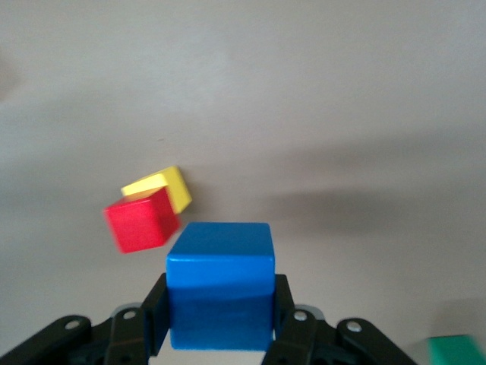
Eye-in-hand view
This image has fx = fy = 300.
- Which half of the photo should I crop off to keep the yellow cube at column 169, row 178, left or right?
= right
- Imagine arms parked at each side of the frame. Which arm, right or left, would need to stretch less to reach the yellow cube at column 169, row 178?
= left
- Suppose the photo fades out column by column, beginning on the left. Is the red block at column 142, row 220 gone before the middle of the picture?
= yes
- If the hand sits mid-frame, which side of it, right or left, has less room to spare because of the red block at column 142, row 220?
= left
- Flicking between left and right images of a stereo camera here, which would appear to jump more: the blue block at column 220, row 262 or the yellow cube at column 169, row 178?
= the blue block
